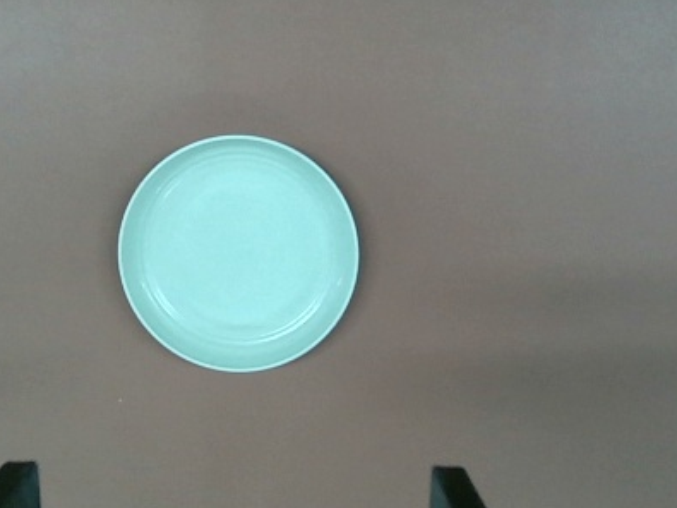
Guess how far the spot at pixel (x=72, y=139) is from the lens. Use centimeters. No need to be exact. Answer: 54 centimeters
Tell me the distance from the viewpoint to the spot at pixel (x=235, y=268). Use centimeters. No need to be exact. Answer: 57 centimeters
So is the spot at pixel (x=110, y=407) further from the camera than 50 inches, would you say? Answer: Nope
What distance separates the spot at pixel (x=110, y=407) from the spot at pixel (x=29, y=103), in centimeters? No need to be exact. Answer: 28 centimeters
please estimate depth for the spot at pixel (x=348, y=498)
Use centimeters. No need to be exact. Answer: 62 centimeters
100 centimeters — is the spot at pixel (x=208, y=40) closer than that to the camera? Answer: Yep
